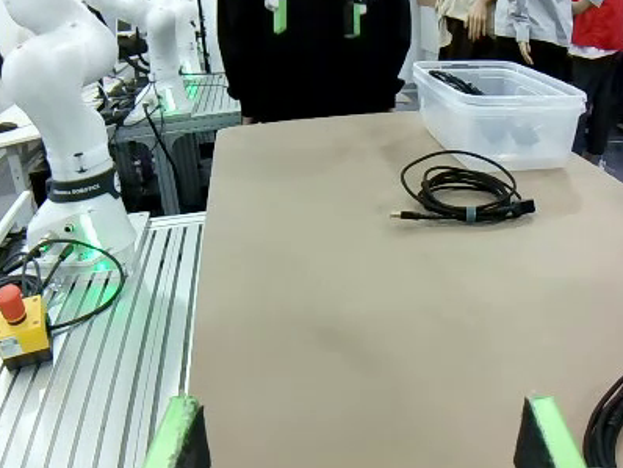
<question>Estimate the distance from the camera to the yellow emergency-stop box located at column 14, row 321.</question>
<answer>677 millimeters</answer>
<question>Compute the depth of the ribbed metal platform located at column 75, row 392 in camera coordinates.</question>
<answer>645 millimeters</answer>
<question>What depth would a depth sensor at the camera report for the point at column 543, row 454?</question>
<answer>116 millimeters</answer>
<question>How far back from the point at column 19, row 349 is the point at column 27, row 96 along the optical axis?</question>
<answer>113 millimeters</answer>
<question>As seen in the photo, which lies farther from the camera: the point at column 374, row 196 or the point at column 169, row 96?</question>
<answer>The point at column 169, row 96</answer>
